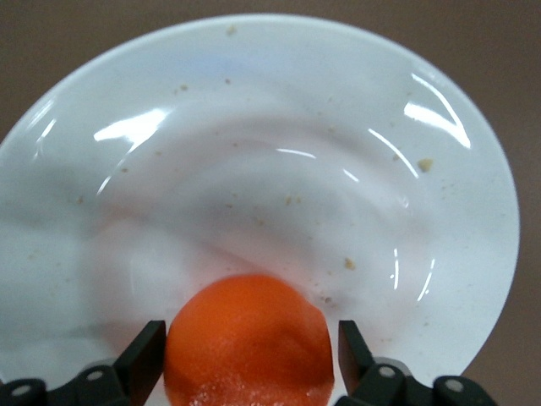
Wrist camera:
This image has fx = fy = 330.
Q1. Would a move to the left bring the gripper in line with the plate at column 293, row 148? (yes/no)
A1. No

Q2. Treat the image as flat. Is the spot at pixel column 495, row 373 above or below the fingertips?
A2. Below

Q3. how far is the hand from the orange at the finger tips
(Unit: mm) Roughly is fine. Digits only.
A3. 47

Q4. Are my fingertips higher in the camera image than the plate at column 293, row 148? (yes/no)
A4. No

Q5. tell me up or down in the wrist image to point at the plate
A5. up

